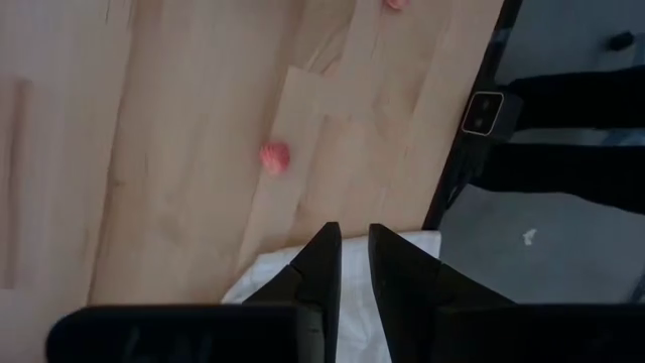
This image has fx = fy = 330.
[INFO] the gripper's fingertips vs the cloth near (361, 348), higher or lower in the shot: Higher.
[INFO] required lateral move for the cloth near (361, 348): Right.
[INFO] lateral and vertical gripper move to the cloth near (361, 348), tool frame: Right: 3.1 centimeters and down: 25.1 centimeters.
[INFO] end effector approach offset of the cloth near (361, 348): 19.3 centimeters.
